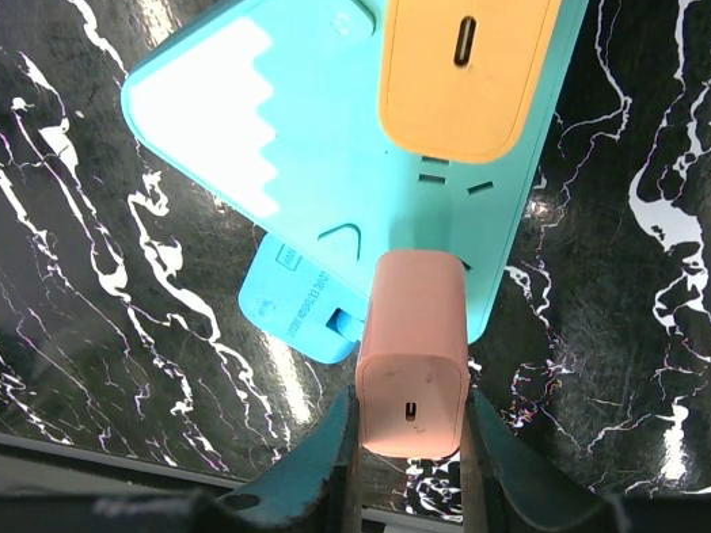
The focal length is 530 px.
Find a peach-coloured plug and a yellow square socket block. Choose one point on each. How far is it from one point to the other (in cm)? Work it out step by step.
Peach-coloured plug: at (411, 370), depth ≈ 12.7 cm
Yellow square socket block: at (463, 54), depth ≈ 8.9 cm
Gap in the image plane ≈ 5.7 cm
Depth gap = 12.7 - 8.9 = 3.8 cm
Distance = √(gap in the image plane² + depth gap²) = √(5.7² + 3.8²) = 6.9 cm
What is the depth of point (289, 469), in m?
0.09
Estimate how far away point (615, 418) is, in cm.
25.0
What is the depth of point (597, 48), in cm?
15.1
